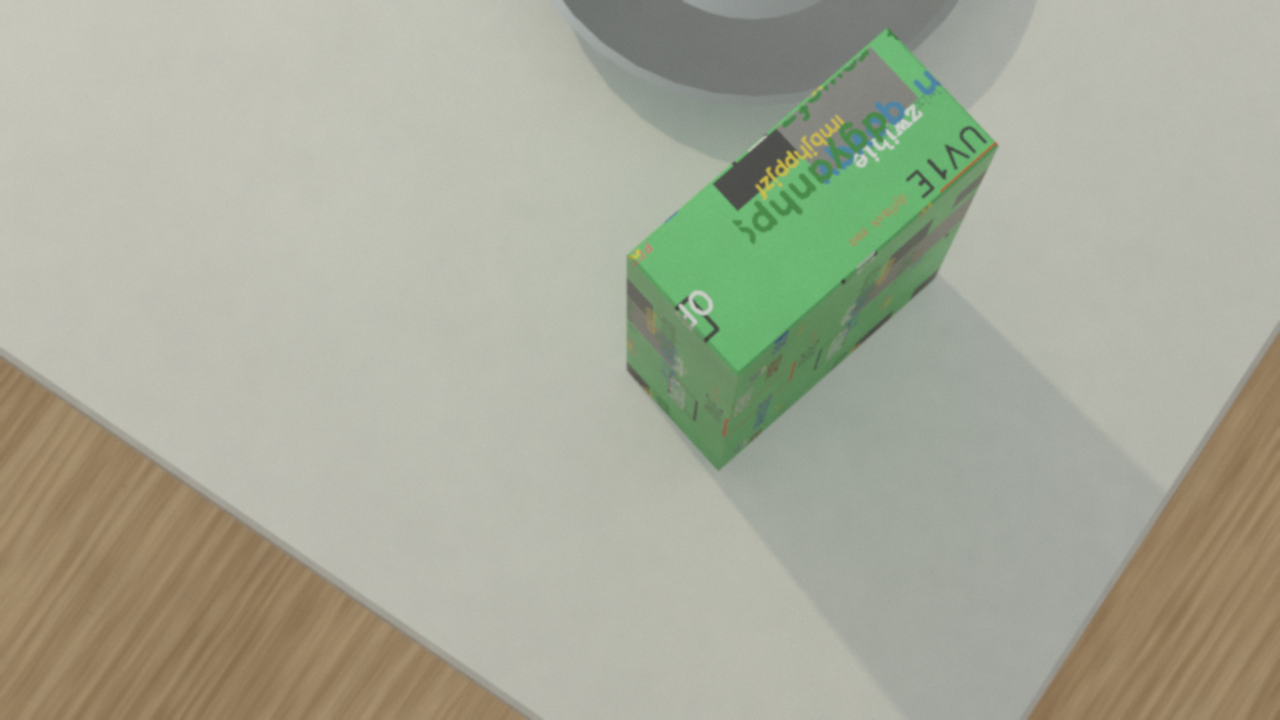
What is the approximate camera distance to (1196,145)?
0.92m

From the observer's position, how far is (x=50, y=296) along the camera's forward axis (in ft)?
2.98

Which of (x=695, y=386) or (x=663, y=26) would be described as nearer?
(x=695, y=386)

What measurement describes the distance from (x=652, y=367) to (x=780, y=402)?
4.2 centimetres

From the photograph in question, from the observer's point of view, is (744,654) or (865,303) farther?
(744,654)

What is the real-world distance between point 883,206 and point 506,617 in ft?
0.69

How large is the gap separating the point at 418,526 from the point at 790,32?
189 mm

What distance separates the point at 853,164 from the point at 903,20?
0.17 m

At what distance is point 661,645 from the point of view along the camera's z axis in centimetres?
89.0

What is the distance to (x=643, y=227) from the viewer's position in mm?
914

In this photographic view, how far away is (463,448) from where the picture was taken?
901 millimetres

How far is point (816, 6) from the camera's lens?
92.2 cm

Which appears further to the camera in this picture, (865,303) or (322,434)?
(322,434)

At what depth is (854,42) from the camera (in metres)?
0.91

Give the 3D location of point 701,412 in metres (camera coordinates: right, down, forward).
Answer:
(0.017, 0.015, 0.838)

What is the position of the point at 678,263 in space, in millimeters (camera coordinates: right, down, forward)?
(10, -24, 746)

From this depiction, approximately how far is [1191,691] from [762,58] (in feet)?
2.24

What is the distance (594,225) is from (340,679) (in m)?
0.63

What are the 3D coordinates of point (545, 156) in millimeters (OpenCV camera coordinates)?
(-29, -62, 918)

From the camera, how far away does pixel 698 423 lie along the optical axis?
0.86 metres

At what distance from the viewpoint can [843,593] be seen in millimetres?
893
